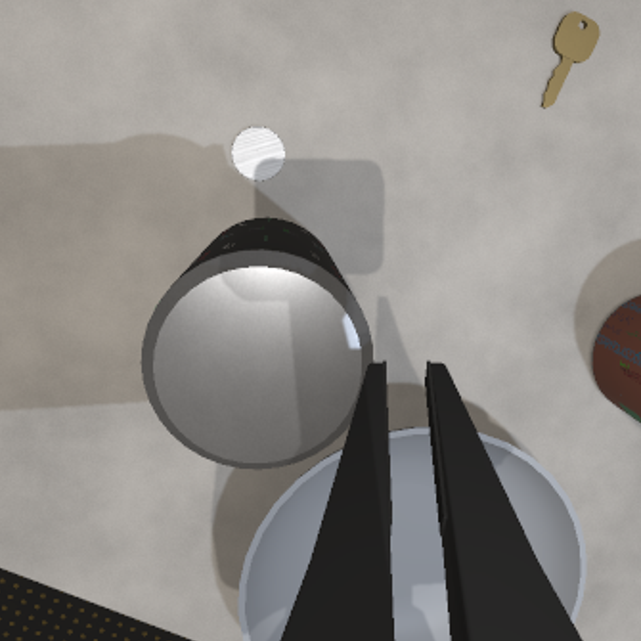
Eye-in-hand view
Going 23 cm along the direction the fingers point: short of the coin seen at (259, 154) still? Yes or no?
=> No
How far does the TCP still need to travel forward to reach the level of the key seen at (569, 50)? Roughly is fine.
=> Approx. 20 cm
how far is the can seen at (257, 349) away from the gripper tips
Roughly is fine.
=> Approx. 5 cm
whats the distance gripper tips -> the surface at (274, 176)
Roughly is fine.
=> Approx. 17 cm
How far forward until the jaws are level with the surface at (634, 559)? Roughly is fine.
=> Approx. 7 cm
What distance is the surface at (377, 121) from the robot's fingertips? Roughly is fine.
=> Approx. 18 cm
